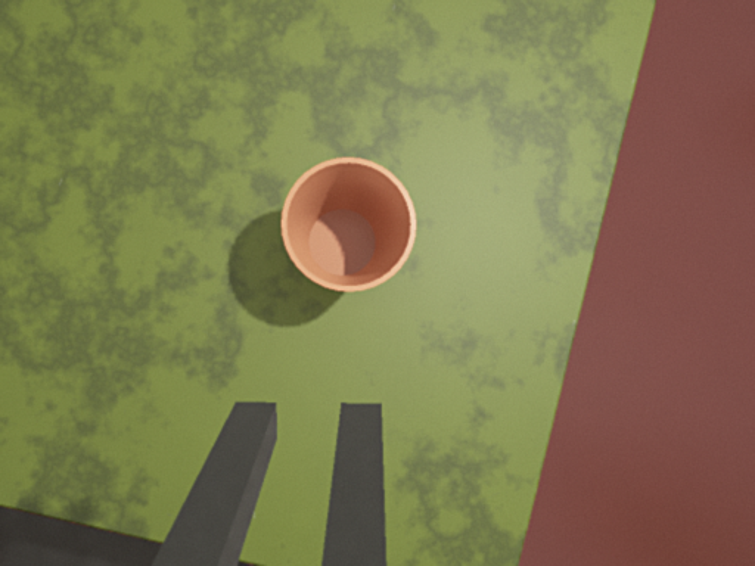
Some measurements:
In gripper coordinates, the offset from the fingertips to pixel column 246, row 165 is 3.3 inches left, 1.7 inches up and 14.2 inches forward.
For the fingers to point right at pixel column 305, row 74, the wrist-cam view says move up.
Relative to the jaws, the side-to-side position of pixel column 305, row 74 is 1.5 inches left.
